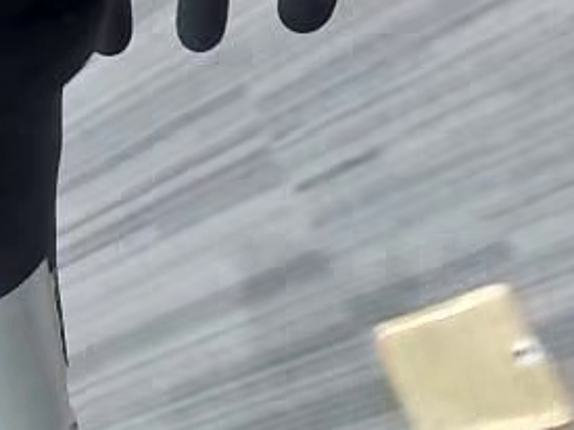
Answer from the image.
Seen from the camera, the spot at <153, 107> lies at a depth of 72.9 cm.
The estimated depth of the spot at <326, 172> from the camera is 64.5 cm.
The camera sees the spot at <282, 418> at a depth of 61.2 cm.
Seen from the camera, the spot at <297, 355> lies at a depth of 61.9 cm.
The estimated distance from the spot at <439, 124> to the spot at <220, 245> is 23.8 cm.
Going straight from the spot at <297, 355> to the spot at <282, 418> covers 5.9 cm.
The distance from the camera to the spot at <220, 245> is 66.5 cm.
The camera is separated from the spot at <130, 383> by 66.7 cm.
